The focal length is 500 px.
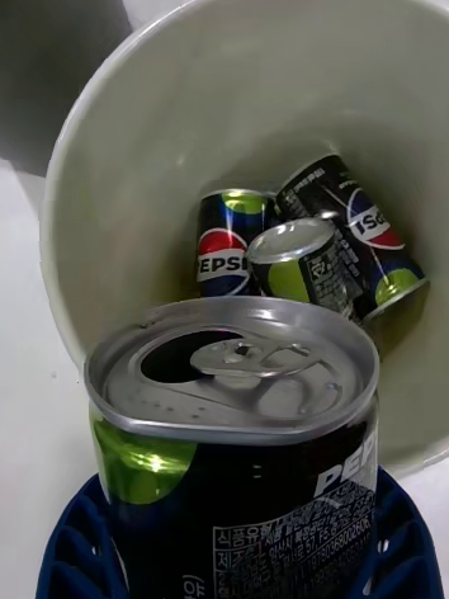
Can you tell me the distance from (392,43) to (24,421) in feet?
1.298

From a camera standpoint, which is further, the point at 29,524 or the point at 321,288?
the point at 29,524

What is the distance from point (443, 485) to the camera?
38.7cm

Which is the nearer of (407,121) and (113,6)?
(407,121)

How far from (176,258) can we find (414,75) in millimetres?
173

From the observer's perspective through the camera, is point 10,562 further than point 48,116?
Yes

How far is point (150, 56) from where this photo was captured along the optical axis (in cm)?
21.6

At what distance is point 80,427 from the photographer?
0.427 metres

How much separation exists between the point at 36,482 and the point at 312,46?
0.393 metres

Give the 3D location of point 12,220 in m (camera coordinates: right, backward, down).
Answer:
(-0.194, -0.458, -0.072)

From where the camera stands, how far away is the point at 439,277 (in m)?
0.295

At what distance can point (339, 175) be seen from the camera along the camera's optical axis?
31.6 cm

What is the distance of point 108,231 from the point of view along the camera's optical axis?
252 mm

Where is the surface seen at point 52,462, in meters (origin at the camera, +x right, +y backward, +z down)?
(-0.147, -0.427, 0.140)

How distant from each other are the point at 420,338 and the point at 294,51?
0.178 m

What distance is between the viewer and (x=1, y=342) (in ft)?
1.464

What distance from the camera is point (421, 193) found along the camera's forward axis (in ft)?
0.952
